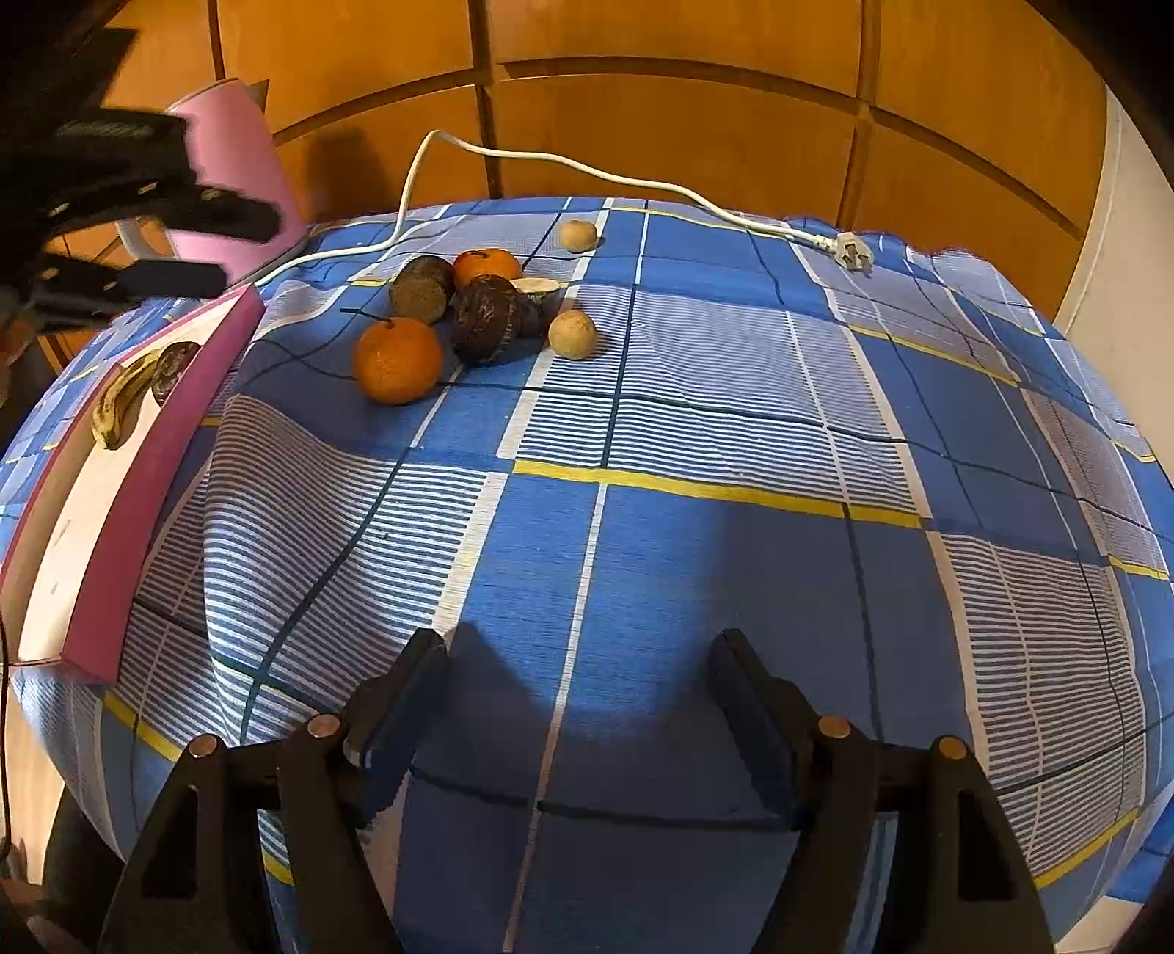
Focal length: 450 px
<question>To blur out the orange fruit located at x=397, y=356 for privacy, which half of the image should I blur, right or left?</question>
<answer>left</answer>
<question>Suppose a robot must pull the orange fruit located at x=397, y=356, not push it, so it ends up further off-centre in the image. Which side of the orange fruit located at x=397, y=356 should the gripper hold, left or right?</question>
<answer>left</answer>
